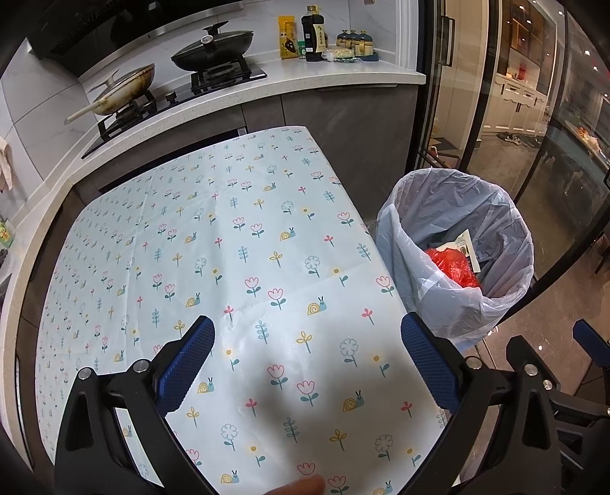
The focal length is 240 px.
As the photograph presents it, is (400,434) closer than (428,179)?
Yes

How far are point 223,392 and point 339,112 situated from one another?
78.6 cm

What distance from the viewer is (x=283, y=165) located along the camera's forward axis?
37.0 cm

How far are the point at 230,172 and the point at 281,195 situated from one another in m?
0.123

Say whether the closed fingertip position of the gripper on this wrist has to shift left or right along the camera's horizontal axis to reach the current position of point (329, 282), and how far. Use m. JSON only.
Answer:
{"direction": "right", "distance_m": 0.024}

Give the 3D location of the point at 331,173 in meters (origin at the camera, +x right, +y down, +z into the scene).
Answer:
(0.040, -0.114, 0.346)

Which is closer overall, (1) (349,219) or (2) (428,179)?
(1) (349,219)

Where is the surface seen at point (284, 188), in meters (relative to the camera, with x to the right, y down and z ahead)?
(-0.031, -0.086, 0.333)

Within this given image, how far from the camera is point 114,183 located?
1.946ft

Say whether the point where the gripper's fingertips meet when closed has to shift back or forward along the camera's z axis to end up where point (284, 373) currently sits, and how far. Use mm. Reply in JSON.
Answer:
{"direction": "forward", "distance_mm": 56}

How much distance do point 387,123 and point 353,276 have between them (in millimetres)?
753

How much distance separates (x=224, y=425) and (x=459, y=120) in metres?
0.978

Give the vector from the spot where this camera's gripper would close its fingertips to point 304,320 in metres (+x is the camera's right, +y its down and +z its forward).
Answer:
(-0.001, 0.034, 0.085)

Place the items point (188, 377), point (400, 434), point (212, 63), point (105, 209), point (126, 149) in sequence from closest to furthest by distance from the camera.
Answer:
point (188, 377) < point (400, 434) < point (105, 209) < point (126, 149) < point (212, 63)

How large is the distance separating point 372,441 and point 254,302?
0.581ft

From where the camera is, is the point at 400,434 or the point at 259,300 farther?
the point at 259,300

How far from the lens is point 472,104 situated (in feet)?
1.671

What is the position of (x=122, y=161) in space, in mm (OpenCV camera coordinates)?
(-598, -279, 552)

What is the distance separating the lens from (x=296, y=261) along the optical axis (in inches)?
10.05

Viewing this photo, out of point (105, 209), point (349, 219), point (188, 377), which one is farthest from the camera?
point (105, 209)

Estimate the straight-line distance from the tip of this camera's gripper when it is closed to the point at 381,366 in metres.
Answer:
0.109

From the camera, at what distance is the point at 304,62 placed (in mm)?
750

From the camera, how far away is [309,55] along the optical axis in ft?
2.342

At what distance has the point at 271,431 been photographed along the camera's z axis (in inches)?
6.07

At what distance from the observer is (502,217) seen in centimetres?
28.9

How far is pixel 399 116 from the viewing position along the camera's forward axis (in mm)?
732

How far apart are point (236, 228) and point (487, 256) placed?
438 millimetres
